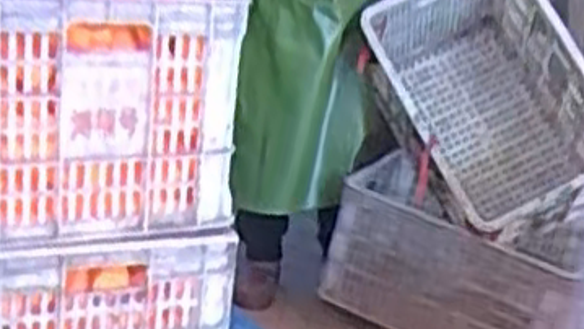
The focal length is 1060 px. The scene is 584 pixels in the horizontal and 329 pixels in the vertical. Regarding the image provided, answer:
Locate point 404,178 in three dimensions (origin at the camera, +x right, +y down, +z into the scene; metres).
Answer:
(0.249, 0.030, 2.348)

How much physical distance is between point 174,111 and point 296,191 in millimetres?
1031

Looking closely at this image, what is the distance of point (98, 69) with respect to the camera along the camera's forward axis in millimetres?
1218

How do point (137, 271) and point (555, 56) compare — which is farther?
point (555, 56)

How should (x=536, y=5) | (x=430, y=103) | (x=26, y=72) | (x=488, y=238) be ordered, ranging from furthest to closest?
(x=430, y=103) → (x=536, y=5) → (x=488, y=238) → (x=26, y=72)

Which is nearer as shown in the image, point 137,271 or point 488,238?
point 137,271

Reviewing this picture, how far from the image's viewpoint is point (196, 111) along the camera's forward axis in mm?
1291

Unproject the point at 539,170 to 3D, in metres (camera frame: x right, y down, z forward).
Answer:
(0.545, 0.012, 2.312)

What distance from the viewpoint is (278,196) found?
2.319 m

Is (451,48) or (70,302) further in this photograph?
(451,48)

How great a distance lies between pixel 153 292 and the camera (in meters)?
1.275

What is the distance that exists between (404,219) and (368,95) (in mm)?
288

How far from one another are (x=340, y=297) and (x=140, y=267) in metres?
1.036

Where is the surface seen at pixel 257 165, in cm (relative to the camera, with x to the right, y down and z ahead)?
(-7.4, 0.2, 235.2)

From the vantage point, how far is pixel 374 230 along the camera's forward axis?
7.307 feet

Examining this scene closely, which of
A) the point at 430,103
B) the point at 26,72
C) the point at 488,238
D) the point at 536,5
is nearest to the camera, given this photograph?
the point at 26,72

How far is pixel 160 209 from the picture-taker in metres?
1.286

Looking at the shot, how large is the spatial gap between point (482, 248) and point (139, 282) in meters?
1.003

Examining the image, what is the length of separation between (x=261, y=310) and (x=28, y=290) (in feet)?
4.087

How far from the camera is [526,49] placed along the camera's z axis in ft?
7.805

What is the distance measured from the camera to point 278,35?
7.588 ft

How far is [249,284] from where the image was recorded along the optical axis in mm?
2432

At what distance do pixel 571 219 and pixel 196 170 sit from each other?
1237 millimetres
